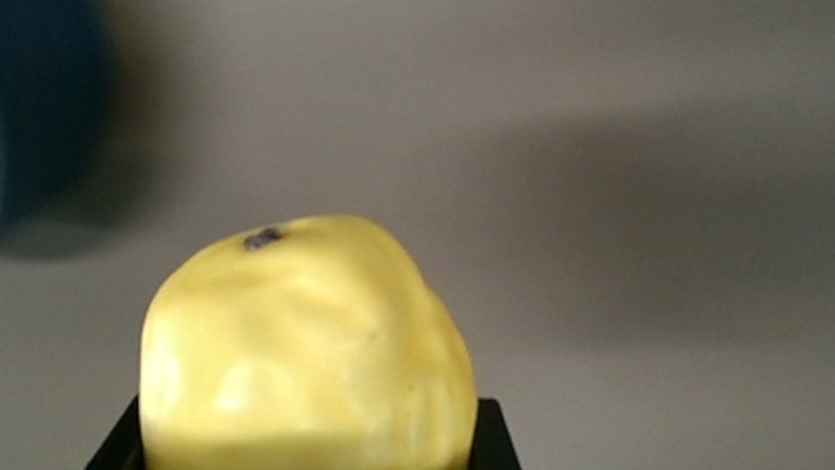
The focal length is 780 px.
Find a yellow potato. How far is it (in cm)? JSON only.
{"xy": [308, 380], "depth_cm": 12.9}
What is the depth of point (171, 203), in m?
0.34
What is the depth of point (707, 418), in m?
0.31
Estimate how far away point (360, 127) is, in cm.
30.5
